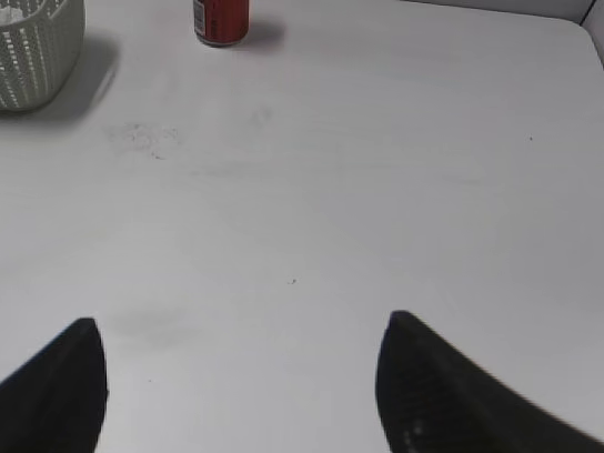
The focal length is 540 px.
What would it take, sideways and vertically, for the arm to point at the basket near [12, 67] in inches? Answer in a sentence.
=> I'd say 6.7 inches to the left and 1.0 inches up.
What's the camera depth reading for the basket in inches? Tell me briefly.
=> About 16.5 inches from the camera.
